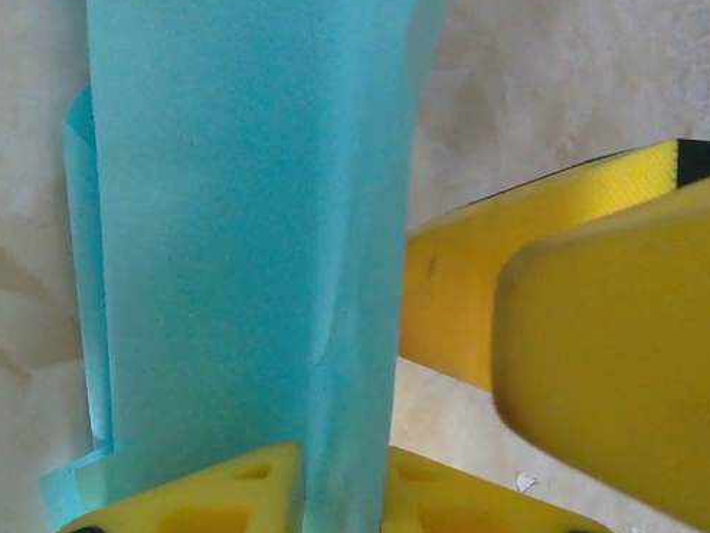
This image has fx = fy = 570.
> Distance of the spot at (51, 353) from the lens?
That's 7.5 cm.
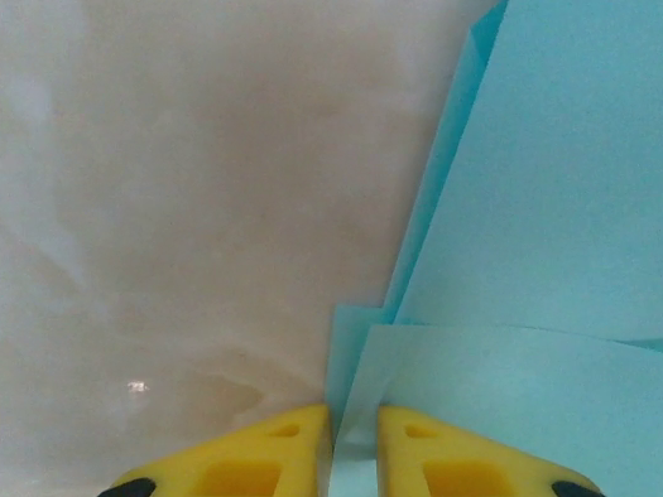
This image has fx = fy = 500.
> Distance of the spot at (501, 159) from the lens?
That's 8.1 cm.
